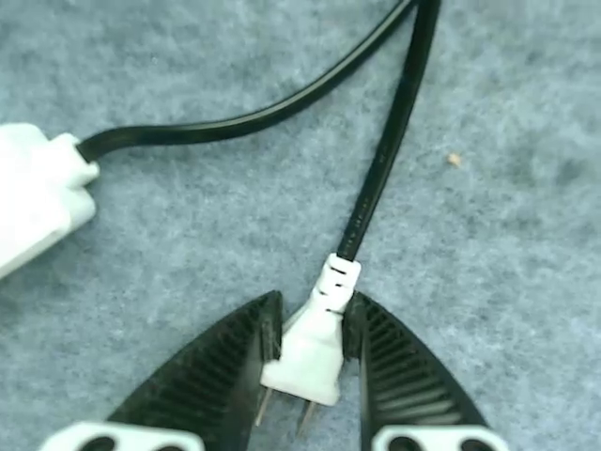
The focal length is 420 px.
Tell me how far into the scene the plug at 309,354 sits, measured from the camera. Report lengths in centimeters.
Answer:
11.2 centimeters
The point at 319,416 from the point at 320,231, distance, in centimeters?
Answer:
5.8 centimeters
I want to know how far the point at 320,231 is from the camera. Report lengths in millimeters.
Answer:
112 millimeters
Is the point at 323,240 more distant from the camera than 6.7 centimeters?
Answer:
yes
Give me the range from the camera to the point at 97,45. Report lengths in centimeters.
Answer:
10.0 centimeters
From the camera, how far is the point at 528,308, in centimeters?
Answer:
11.7 centimeters
